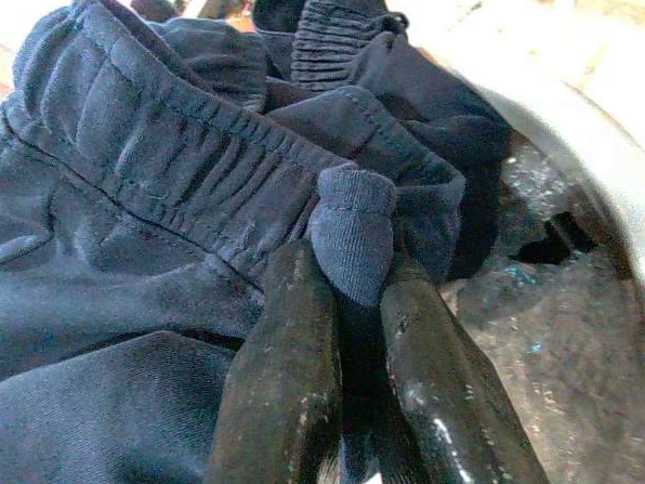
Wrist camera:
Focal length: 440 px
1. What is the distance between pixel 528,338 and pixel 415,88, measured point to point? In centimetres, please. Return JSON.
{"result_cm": 10.3}
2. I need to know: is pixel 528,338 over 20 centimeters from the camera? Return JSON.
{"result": false}
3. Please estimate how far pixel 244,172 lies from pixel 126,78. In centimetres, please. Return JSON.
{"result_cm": 3.8}
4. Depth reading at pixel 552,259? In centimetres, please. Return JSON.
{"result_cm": 16.4}
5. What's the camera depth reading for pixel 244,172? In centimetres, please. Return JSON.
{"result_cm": 11.3}
